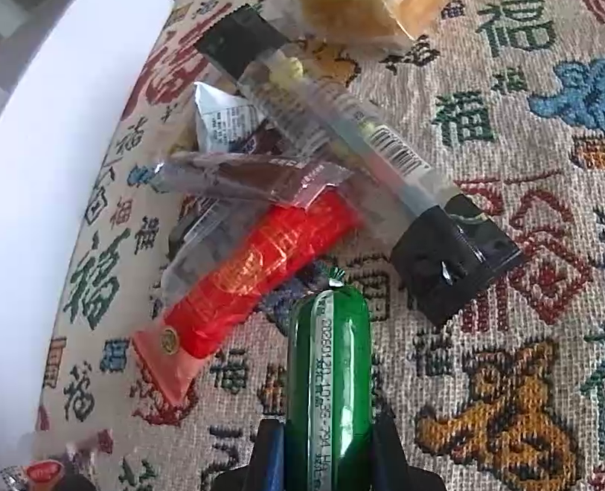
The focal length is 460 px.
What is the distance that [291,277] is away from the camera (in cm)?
20.9

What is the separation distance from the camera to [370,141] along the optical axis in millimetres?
190

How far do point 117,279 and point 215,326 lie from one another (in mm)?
113

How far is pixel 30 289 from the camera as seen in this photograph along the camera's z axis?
27.4cm

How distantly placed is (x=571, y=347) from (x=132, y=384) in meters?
0.211

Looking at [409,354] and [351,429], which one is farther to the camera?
[409,354]

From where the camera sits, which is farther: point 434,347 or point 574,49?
point 574,49

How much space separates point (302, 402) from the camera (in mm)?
110

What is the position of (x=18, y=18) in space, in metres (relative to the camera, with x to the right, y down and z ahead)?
(-2.592, -2.198, 3.278)

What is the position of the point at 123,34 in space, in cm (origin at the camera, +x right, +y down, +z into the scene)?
(-16.7, -20.4, 37.9)

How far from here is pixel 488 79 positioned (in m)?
0.210

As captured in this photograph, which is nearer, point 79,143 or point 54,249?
point 54,249

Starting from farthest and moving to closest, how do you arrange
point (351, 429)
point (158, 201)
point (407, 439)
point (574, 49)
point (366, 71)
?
point (158, 201)
point (366, 71)
point (574, 49)
point (407, 439)
point (351, 429)

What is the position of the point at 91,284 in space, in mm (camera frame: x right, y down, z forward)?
(-142, 22, 286)

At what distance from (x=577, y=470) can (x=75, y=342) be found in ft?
0.928

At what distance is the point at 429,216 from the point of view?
0.170 metres

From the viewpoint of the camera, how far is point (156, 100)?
1.156ft

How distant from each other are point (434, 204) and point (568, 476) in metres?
0.111

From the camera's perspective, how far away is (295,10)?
9.85 inches

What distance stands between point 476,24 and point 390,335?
189 millimetres

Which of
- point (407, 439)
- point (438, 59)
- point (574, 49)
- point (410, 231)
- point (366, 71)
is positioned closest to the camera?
point (407, 439)

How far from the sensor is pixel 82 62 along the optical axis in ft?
1.098

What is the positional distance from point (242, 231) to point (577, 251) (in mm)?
142
